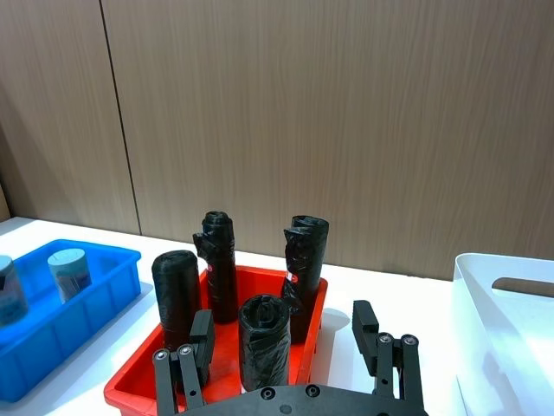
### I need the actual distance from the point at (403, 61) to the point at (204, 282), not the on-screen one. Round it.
roughly 42 cm

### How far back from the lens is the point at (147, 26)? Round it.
roughly 59 cm

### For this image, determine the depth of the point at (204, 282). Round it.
roughly 47 cm

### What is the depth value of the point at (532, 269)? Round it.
roughly 42 cm

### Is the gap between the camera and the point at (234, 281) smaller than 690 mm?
yes

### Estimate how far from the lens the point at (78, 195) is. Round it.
roughly 77 cm

